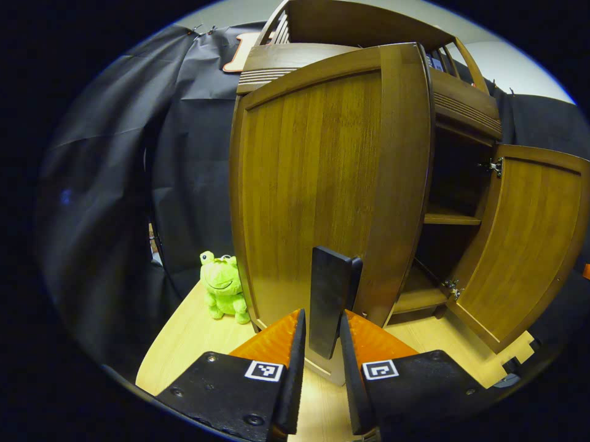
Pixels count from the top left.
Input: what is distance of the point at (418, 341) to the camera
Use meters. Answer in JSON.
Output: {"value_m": 0.270}
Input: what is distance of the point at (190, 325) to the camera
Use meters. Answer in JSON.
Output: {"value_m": 0.333}
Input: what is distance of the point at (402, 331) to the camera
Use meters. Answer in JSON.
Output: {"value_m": 0.305}
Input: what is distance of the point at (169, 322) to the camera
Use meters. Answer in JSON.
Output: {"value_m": 0.323}
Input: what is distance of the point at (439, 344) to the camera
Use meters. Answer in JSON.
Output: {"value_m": 0.242}
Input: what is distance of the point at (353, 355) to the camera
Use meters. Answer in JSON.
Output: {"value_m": 0.069}
